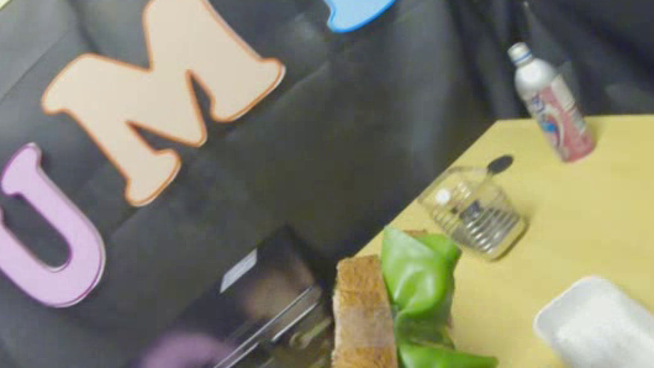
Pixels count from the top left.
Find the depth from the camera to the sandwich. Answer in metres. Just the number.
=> 0.091
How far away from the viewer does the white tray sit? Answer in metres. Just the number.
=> 0.216
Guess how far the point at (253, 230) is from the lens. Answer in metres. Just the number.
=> 0.706
